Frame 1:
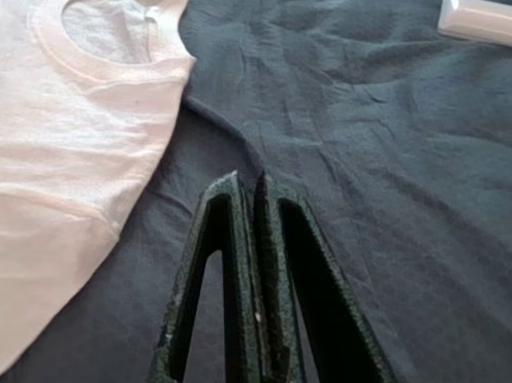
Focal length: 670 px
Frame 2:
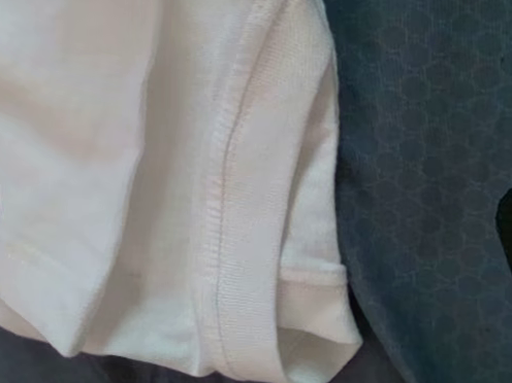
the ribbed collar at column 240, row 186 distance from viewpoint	21.1 cm
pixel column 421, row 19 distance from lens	20.3 cm
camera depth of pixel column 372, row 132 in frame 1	47.8 cm
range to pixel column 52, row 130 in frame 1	42.7 cm
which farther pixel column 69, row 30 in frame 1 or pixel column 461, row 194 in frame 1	pixel column 69, row 30 in frame 1
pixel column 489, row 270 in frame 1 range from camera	39.4 cm
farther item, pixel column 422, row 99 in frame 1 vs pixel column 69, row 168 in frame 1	pixel column 422, row 99 in frame 1
